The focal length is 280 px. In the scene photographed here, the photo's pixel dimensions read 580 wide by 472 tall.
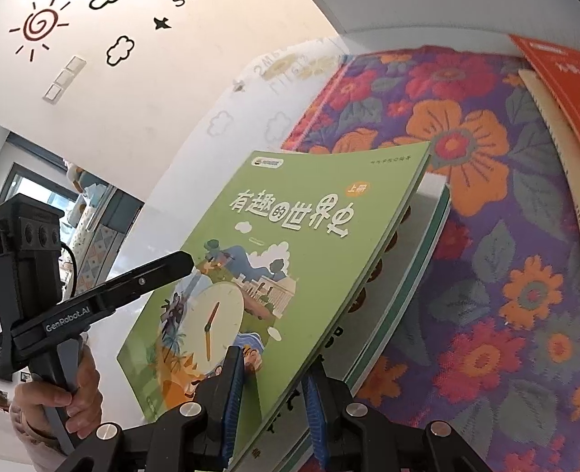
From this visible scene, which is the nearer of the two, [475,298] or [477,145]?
[475,298]

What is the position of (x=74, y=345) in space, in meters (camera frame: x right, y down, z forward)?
(-0.162, 0.075, 0.150)

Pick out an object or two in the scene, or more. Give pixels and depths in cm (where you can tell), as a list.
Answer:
- floral mat [515,281]
- green book [289,244]: 13.4 cm

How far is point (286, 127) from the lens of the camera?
0.34m

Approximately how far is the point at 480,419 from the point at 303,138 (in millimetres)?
285

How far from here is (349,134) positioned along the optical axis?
0.823 feet

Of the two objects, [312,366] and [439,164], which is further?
[439,164]

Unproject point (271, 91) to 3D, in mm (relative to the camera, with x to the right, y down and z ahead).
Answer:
(-27, -250, 433)

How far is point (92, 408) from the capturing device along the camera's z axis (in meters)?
0.15

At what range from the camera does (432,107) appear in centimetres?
20.8

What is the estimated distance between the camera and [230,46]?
1.32 meters

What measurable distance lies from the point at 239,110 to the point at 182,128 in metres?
1.04

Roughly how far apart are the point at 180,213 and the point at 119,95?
3.761 ft

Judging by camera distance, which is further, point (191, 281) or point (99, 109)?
point (99, 109)

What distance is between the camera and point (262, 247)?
14.8 centimetres

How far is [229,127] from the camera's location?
0.45m

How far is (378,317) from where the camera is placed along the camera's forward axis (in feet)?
0.42

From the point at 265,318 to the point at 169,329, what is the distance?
0.09 metres
